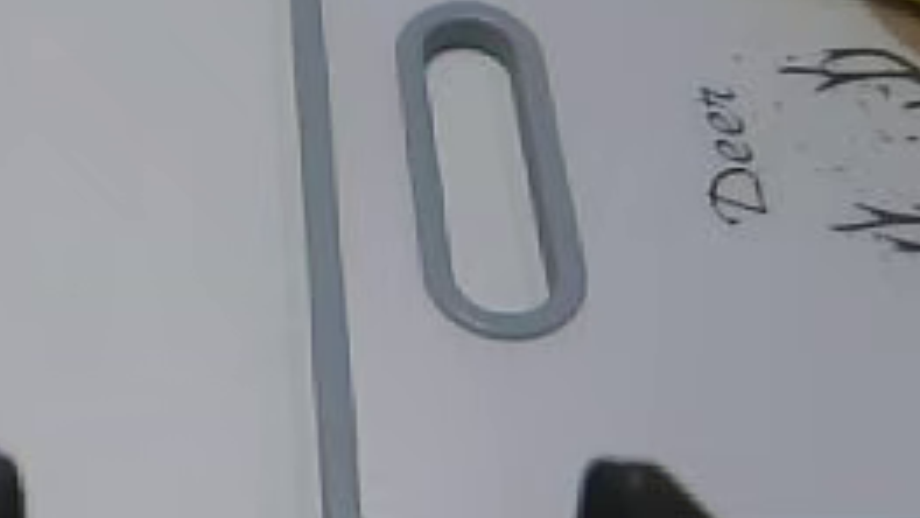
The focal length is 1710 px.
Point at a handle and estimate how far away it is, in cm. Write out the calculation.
Pixel: (460, 26)
Edge pixels: (409, 185), (561, 157)
Apparent size = sqrt((561 - 409)^2 + (185 - 157)^2) = 155 px
Physical size ≈ 4.1 cm
Distance from the camera = focal length * physical size / apparent size = 1710 * 4.1 / 155 = 45.2 cm
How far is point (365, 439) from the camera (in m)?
0.398
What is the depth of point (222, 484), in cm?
39.3
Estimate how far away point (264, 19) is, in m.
0.491
